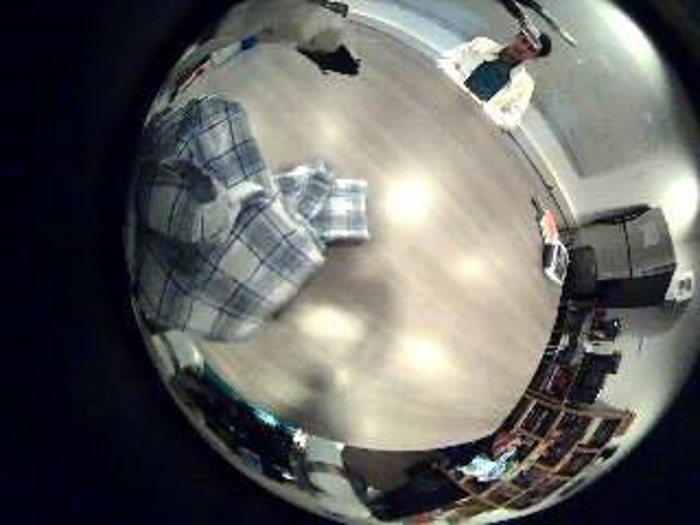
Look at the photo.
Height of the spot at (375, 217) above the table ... 0.0 cm
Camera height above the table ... 30.2 cm
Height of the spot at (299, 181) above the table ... 1.8 cm
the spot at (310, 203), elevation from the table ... 2.7 cm
